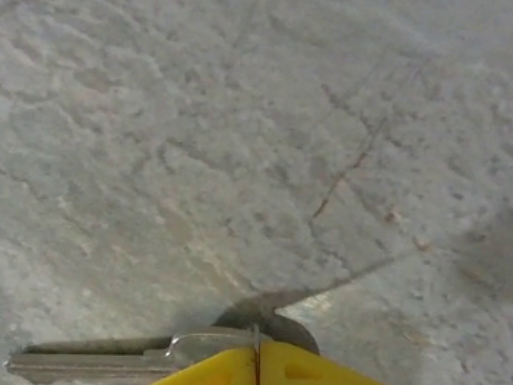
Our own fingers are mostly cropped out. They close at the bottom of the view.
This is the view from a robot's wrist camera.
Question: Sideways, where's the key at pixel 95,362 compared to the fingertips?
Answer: Left 1.2in

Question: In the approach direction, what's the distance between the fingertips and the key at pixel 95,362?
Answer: Approx. 0.5in

